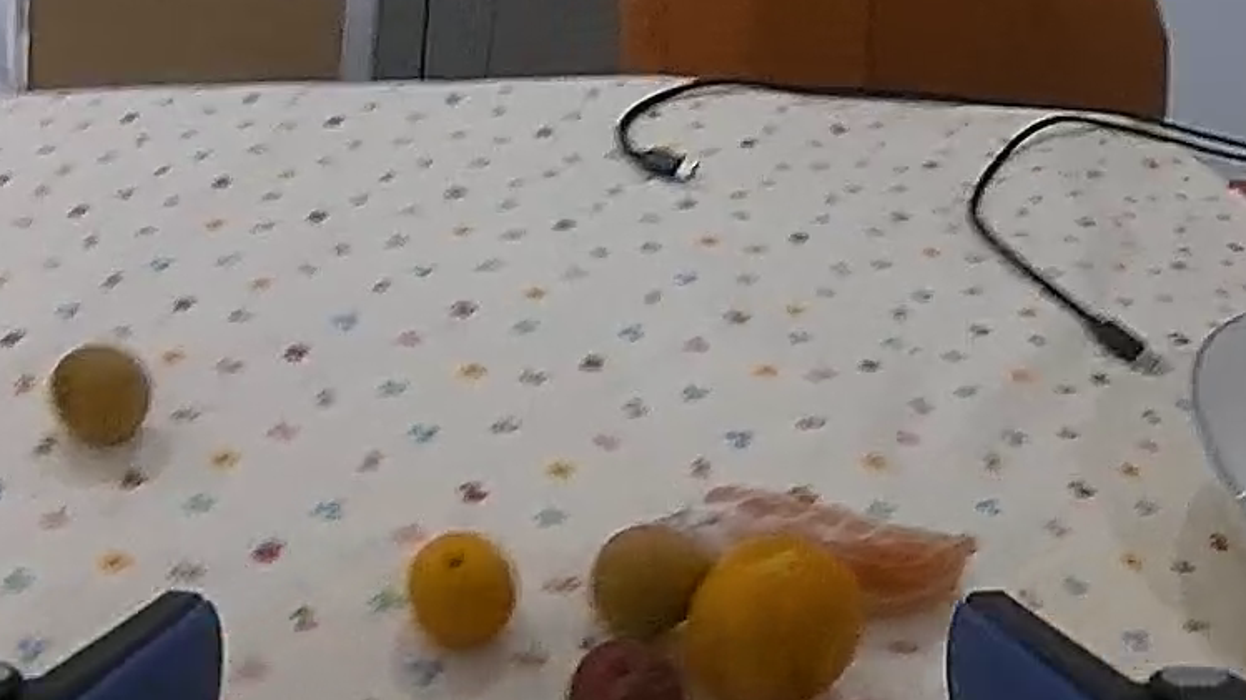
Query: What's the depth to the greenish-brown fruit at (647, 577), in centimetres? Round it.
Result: The greenish-brown fruit at (647, 577) sits about 26 centimetres away.
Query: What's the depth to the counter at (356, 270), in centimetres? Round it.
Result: The counter at (356, 270) sits about 41 centimetres away.
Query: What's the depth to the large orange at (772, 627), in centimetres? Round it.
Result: The large orange at (772, 627) sits about 25 centimetres away.
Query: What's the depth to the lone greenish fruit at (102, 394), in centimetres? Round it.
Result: The lone greenish fruit at (102, 394) sits about 30 centimetres away.
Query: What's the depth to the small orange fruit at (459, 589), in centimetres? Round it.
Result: The small orange fruit at (459, 589) sits about 26 centimetres away.
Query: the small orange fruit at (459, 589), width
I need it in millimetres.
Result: Around 24 millimetres, I'd say.
